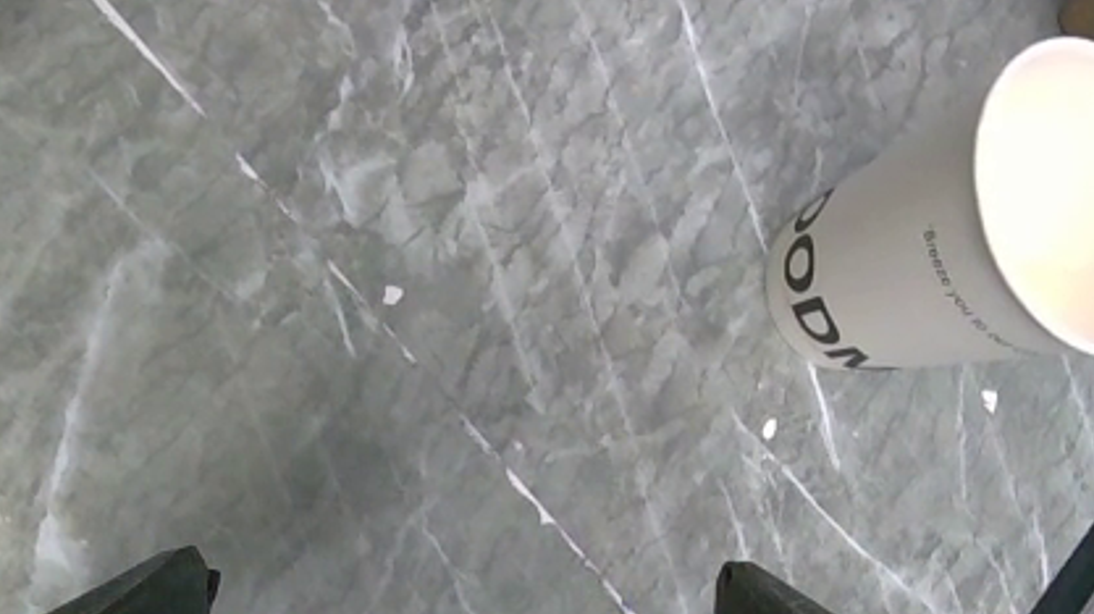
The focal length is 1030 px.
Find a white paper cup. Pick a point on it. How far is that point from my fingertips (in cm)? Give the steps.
Where the fingertips would meet: at (456, 582), depth ≈ 14.9 cm
White paper cup: at (1074, 211), depth ≈ 30.2 cm
Forward = object depth - fingertip depth = 30.2 - 14.9 = 15.3 cm
Right of the fingertips ≈ 17.7 cm
Down from the fingertips ≈ -9.2 cm
Distance = √(forward² + right² + down²) = √(15.3² + 17.7² + (-9.2)²) = 25.1 cm
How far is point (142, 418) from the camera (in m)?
0.287
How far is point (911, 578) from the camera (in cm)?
38.3
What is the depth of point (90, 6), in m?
0.290
